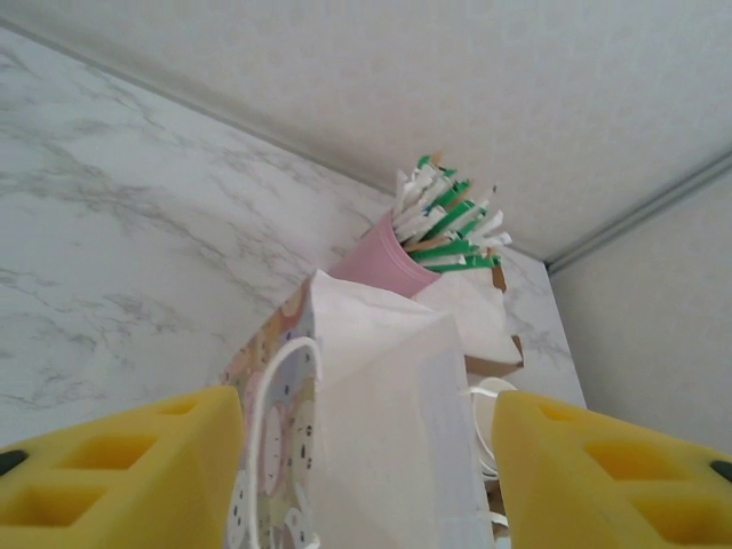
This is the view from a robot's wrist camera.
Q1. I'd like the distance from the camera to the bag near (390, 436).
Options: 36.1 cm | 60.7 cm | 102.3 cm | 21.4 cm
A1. 36.1 cm

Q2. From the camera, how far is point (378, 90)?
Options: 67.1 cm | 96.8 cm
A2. 67.1 cm

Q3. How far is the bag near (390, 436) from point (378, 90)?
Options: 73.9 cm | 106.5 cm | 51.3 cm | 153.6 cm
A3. 51.3 cm

